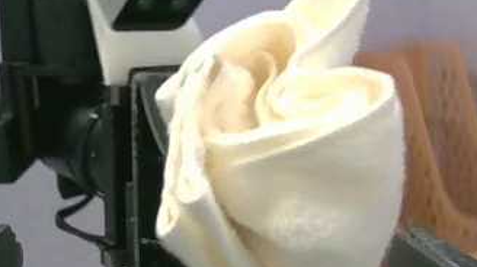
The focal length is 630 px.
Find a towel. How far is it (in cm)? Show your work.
Position in the image: (277, 215)
Opposite edges: (165, 177), (403, 177)
Span in the image = 403 − 165 = 238 px
Actual span ≈ 7.6 cm
Depth = focal length × actual span ÷ span in the image = 630 × 7.6 ÷ 238 = 20.1 cm
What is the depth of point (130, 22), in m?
0.286
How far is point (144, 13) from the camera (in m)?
0.284
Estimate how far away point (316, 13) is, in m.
0.238
